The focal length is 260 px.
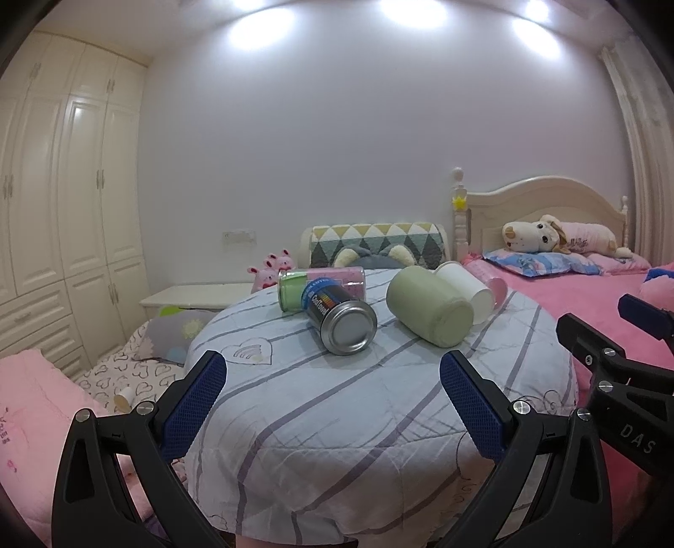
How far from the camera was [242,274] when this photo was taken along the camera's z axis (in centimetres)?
158.4

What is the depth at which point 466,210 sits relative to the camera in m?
1.235

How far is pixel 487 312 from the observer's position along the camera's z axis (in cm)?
29.7

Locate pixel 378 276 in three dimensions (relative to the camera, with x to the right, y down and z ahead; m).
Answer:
(0.108, -0.002, 0.585)

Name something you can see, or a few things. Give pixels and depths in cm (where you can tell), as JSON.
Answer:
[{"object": "cream wardrobe", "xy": [63, 211]}, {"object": "dark metal can", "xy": [341, 323], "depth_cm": 25.9}, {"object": "pale green cup", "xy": [430, 310], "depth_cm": 26.3}, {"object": "pink cup", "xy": [495, 289]}, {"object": "white nightstand", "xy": [198, 295], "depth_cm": 141.0}, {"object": "white cup", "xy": [466, 293]}]

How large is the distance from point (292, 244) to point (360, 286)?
1143mm

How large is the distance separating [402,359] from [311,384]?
0.097m

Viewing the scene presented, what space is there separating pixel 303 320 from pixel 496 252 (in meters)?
1.220

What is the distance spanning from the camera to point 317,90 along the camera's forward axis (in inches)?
47.69

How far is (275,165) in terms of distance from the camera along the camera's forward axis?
1.370 metres

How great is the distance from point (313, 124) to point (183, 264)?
1272 millimetres

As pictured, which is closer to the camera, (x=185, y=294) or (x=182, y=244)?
(x=185, y=294)

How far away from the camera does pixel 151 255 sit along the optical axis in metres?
1.672

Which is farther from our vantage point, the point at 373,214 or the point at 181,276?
the point at 181,276

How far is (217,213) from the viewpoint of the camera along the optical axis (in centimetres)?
150.3

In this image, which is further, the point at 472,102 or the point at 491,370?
the point at 472,102

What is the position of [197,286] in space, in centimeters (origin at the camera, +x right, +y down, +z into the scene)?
(-91.6, 6.7, 161.5)

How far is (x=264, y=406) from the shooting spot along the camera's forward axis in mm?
193
